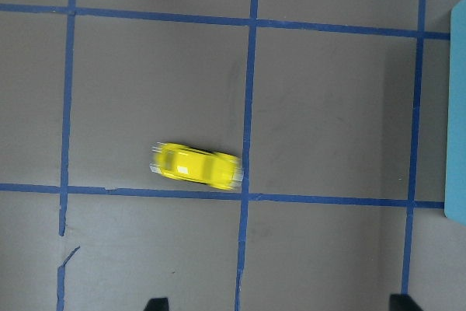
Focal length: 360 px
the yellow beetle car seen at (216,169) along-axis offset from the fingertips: 0.32 m.
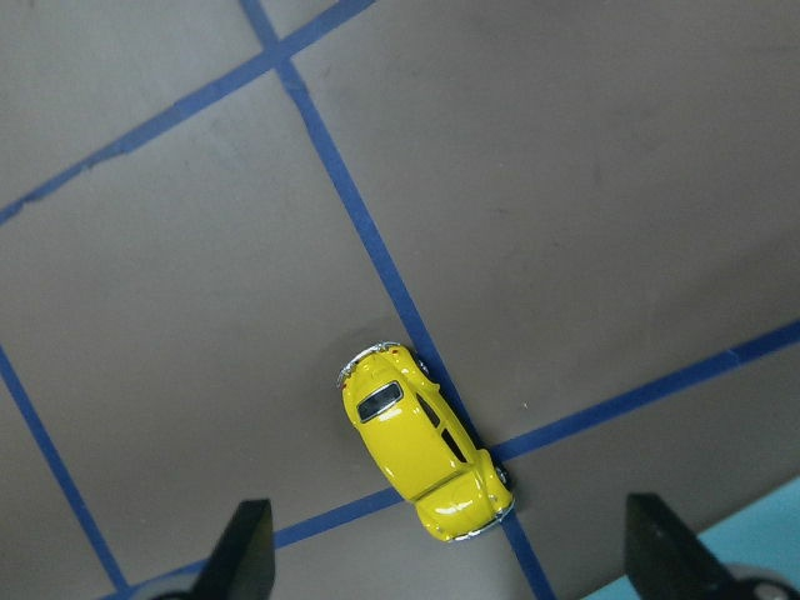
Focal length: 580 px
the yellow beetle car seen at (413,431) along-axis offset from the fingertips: 0.12 m.
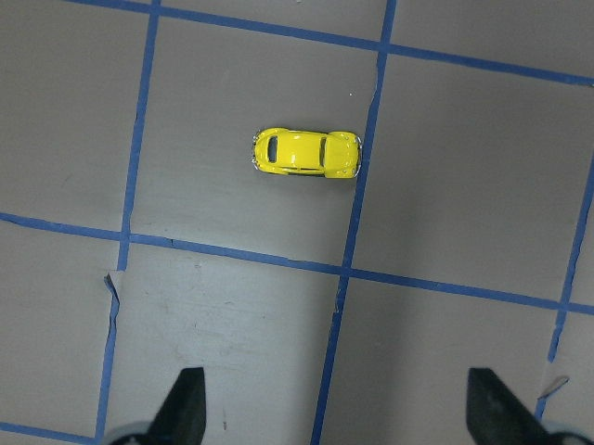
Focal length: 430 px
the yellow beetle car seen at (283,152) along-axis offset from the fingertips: 0.28 m.
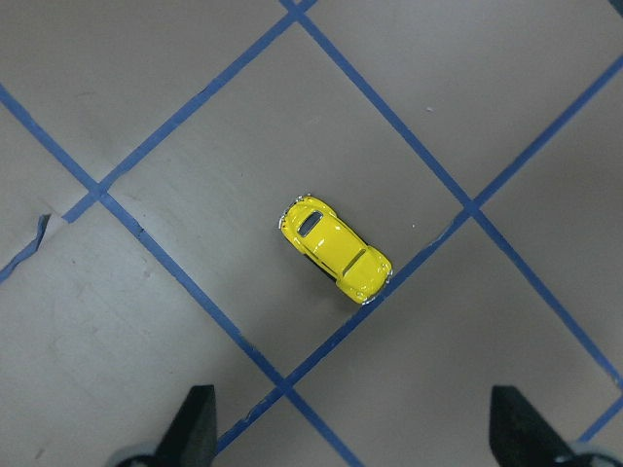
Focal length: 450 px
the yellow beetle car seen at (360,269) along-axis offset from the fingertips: 0.23 m.
